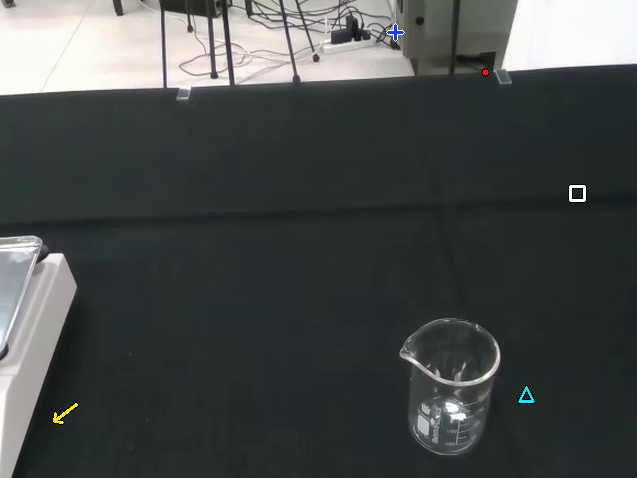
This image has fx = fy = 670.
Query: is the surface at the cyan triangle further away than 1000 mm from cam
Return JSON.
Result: {"value": false}
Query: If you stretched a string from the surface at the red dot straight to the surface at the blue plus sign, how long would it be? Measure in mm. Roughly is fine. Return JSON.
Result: {"value_mm": 1825}
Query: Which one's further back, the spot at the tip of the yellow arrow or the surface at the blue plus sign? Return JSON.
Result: {"value": "surface at the blue plus sign"}
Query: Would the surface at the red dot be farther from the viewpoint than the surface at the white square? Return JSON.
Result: {"value": true}
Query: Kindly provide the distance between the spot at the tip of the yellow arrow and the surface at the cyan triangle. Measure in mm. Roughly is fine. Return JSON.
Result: {"value_mm": 413}
